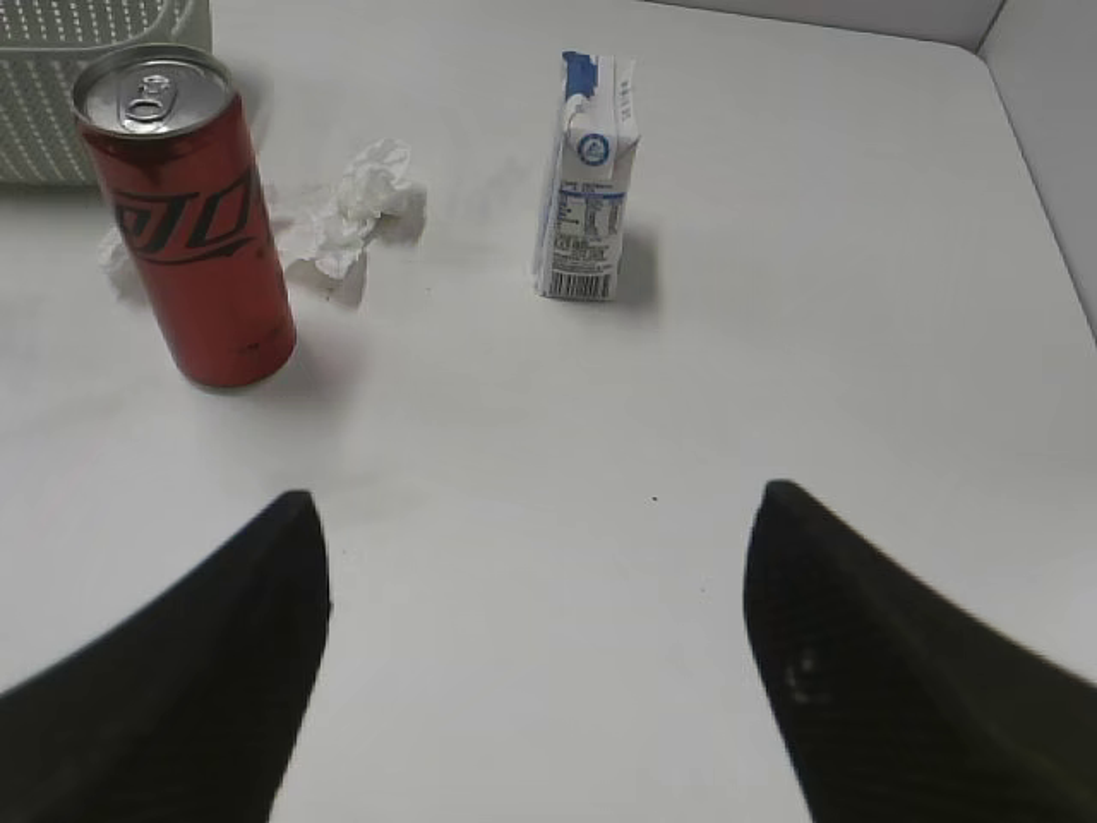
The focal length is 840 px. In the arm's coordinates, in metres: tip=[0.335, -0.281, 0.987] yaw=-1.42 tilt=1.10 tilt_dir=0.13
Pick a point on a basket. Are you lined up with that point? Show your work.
Basket: at (36, 141)
Going straight down, the gripper lands: below the image
Offset right in the image ~ -0.239 m
Offset up in the image ~ 0.300 m
Image right, in the arm's axes = (cos(yaw), sin(yaw)) = (cos(-1.42), sin(-1.42)) = (0.150, -0.989)
Image up, in the arm's axes = (-sin(yaw), cos(yaw)) = (0.989, 0.150)
Move = offset right * image right + offset up * image up = -0.239 * (0.150, -0.989) + 0.300 * (0.989, 0.150) = (0.261, 0.281) m
Target = tip + move = (0.335, -0.281) + (0.261, 0.281) = (0.596, 0.000) m
Distance to move = sqrt(0.261**2 + 0.281**2) = 0.384 m
Lined up (within 0.02 m)? 0.384 >= 0.02, so no
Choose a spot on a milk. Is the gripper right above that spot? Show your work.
Milk: at (580, 232)
Going straight down, the gripper lands: below the image
Offset right in the image ~ 0.027 m
Offset up in the image ~ 0.245 m
Image right, in the arm's axes = (cos(yaw), sin(yaw)) = (cos(-1.42), sin(-1.42)) = (0.150, -0.989)
Image up, in the arm's axes = (-sin(yaw), cos(yaw)) = (0.989, 0.150)
Move = offset right * image right + offset up * image up = 0.027 * (0.150, -0.989) + 0.245 * (0.989, 0.150) = (0.246, 0.010) m
Target = tip + move = (0.335, -0.281) + (0.246, 0.010) = (0.581, -0.271) m
Distance to move = sqrt(0.246**2 + 0.010**2) = 0.246 m
Lined up (within 0.02 m)? 0.246 >= 0.02, so no
